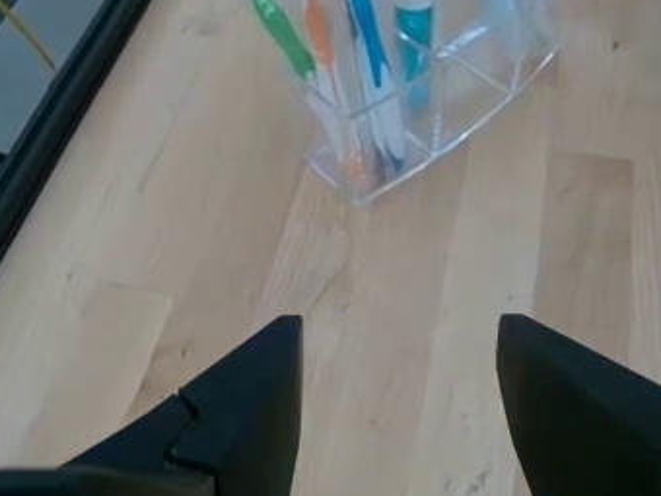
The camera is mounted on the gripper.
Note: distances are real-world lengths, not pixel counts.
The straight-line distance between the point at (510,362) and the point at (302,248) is 25.7 cm.
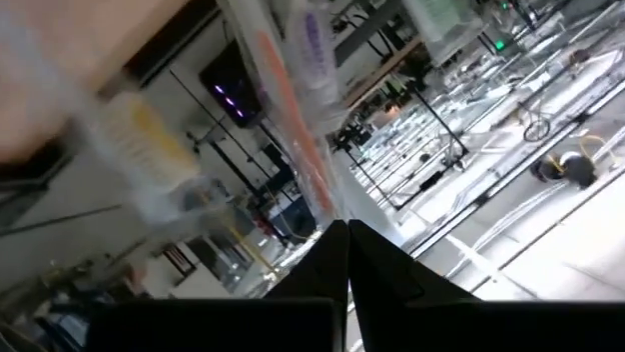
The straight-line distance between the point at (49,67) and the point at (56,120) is 6.8 cm.
